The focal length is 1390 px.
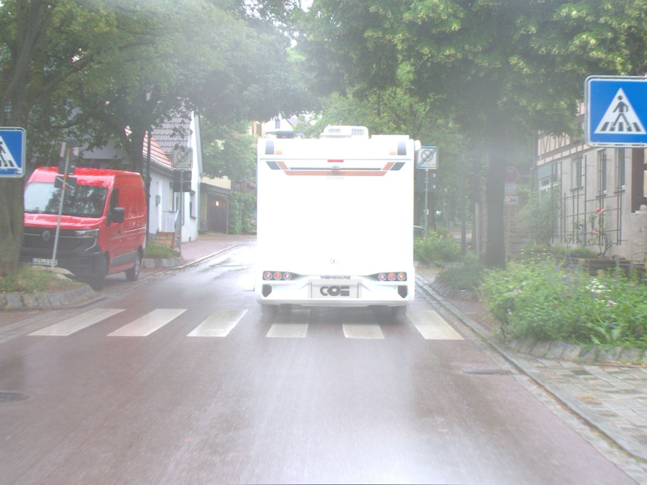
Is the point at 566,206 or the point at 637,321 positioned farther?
the point at 566,206

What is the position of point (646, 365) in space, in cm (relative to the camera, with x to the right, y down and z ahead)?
(329, 124, 1405)

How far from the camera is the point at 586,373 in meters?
14.7

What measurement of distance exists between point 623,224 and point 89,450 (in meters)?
28.3

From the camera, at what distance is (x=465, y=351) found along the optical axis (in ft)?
52.7

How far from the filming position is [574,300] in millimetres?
14817

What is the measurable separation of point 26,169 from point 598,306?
11.3m

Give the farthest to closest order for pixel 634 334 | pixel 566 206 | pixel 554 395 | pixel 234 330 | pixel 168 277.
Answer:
1. pixel 566 206
2. pixel 168 277
3. pixel 234 330
4. pixel 634 334
5. pixel 554 395

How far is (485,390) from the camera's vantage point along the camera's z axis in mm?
12507

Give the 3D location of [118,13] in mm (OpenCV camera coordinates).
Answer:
(-3252, -3602, 22010)

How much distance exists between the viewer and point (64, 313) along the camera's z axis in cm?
2150

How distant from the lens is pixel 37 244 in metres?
25.5

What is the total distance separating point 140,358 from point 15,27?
12.2 meters

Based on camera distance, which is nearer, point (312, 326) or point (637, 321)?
point (637, 321)

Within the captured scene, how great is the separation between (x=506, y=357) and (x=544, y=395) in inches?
128

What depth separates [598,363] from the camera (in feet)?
47.4

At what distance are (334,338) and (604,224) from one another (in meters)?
20.0

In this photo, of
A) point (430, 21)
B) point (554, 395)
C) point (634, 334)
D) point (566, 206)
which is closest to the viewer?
point (554, 395)

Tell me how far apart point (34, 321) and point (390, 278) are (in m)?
5.08

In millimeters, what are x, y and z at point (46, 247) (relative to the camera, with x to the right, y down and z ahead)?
(-4585, 88, 22966)

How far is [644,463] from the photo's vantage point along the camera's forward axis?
8.89m

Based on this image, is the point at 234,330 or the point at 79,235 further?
the point at 79,235

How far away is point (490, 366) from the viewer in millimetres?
14705
